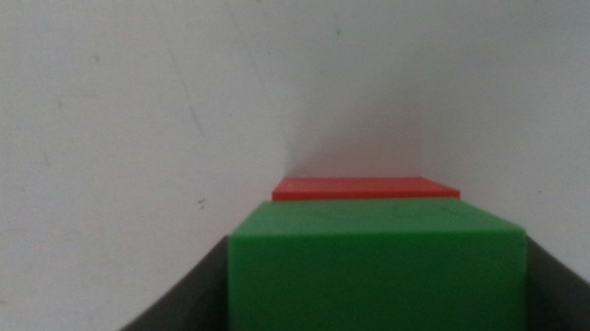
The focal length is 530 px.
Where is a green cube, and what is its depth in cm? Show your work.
Location: (359, 272)
Edges: (229, 271), (525, 271)
Span in the image = 525 − 229 = 296 px
Actual span ≈ 5.2 cm
Depth = focal length × actual span / span in the image = 530 × 5.2 / 296 = 9.3 cm
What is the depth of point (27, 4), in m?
0.18
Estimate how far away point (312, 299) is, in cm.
8.5
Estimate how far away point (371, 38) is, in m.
0.18
